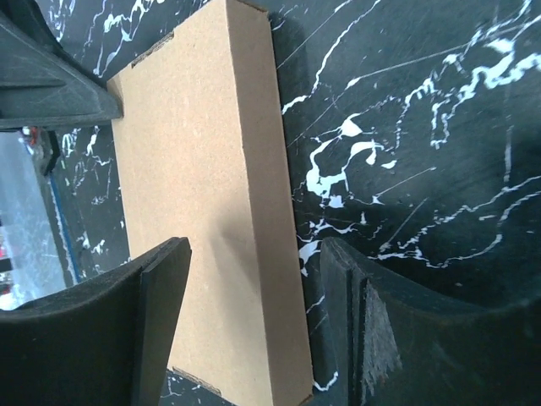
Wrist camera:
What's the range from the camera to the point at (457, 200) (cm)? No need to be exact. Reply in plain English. The z-distance from the camera to the point at (457, 200) is 12cm.
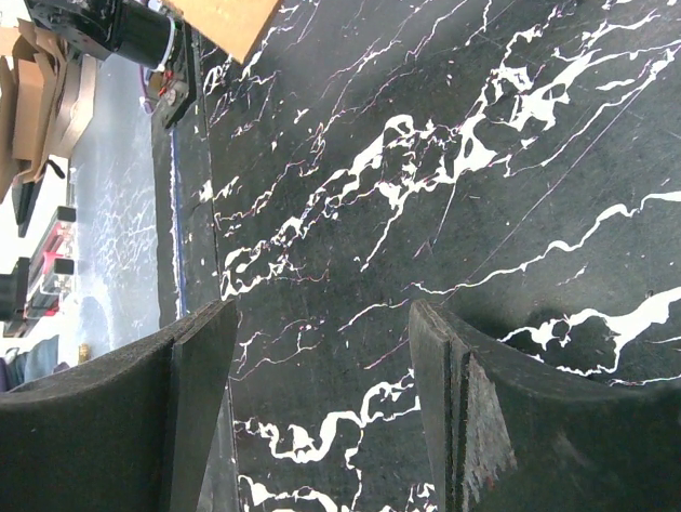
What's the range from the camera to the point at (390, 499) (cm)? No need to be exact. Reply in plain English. The z-distance from the camera to the point at (390, 499) is 21cm.
